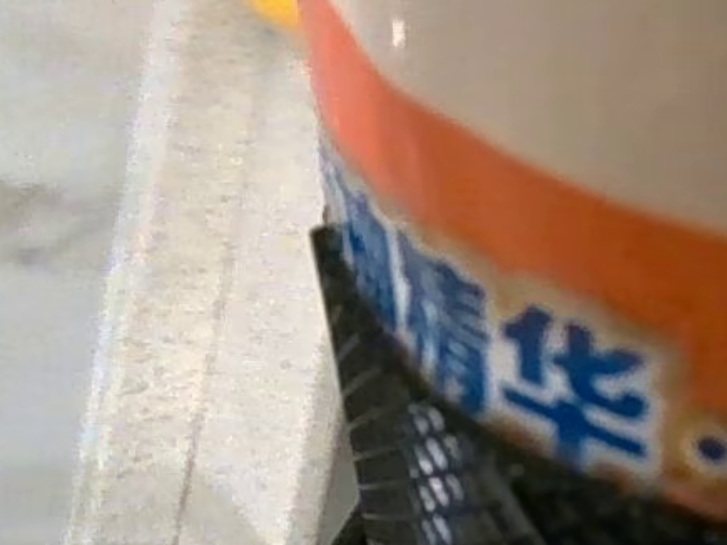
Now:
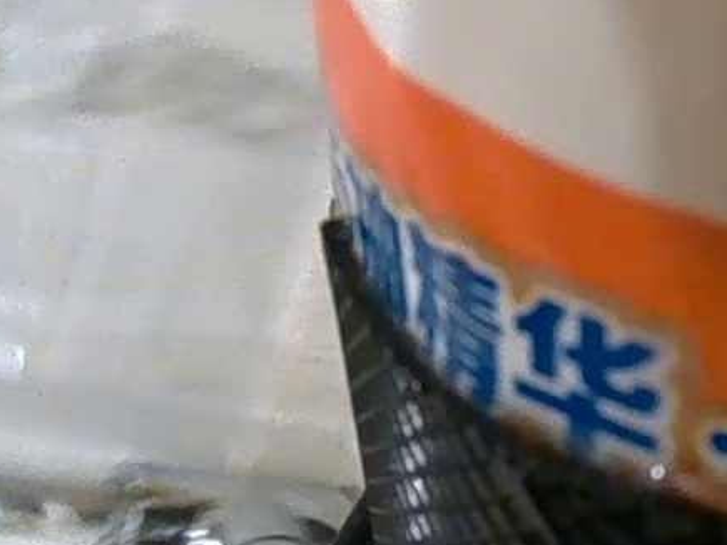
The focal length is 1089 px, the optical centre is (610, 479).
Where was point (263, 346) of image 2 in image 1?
[66, 469]
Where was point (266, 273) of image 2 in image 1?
[59, 392]
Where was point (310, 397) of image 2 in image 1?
[130, 515]
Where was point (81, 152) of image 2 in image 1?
out of view
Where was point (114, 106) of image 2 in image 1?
out of view
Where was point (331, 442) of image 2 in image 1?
out of view
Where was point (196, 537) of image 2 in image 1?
out of view
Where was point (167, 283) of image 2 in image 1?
out of view
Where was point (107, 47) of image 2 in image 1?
out of view
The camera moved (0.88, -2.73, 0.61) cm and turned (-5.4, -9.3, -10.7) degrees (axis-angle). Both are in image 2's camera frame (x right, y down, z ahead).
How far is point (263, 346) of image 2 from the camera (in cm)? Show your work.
Match in image 1: (66, 469)
Lens distortion: small
Without the rotation = (66, 469) rotated by (5.4, 9.3, 10.7) degrees = (287, 290)
Parallax in y = 290 - 346 = -56 px
Pixels from centre = 290 - 479 = -189 px
Depth = (focal length · move down - pixels from centre · move ahead) / parallax = (1089 · (-2.73) - (-189) · 0.61) / (-56) = (-2972.97 - (-115.29)) / (-56) = -2857.68 / (-56) = 51.0 cm
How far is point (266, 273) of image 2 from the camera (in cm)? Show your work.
Match in image 1: (59, 392)
Lens distortion: small
Without the rotation = (59, 392) rotated by (5.4, 9.3, 10.7) degrees = (292, 216)
Parallax in y = 216 - 273 = -57 px
Pixels from centre = 216 - 479 = -263 px
Depth = (focal length · move down - pixels from centre · move ahead) / parallax = (1089 · (-2.73) - (-263) · 0.61) / (-57) = (-2972.97 - (-160.43)) / (-57) = -2812.54 / (-57) = 49.3 cm
